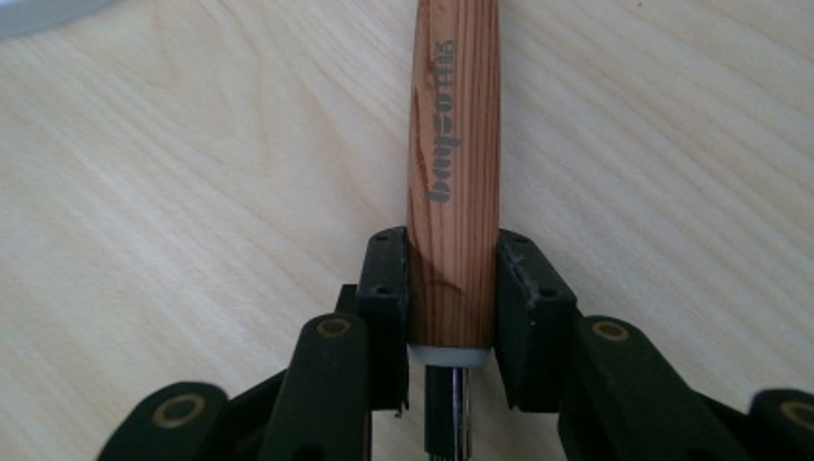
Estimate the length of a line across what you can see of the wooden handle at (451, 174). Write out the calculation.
Actual size ≈ 1.8 cm
Edges: (409, 174), (498, 174)
Size in pixels = 498 − 409 = 89 px
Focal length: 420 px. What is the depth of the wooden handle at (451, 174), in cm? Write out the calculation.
Depth = focal length × actual size / size in pixels = 420 × 1.8 / 89 = 8.5 cm
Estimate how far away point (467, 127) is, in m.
0.08
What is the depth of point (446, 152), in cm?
8.4
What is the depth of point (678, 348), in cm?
11.0
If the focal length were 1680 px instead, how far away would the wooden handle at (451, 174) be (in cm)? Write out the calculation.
Depth = focal length × actual size / size in pixels = 1680 × 1.8 / 89 = 34.0 cm
